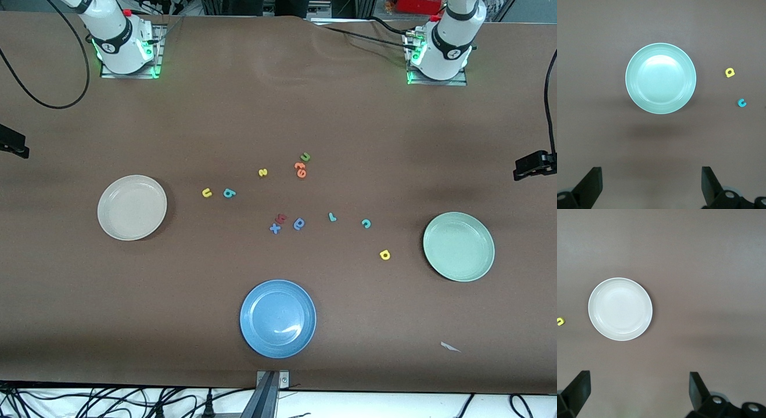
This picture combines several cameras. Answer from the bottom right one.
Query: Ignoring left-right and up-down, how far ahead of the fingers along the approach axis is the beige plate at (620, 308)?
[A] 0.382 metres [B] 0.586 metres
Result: [A] 0.382 metres
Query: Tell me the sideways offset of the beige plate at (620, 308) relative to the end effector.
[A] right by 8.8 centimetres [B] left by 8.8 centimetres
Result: [B] left by 8.8 centimetres
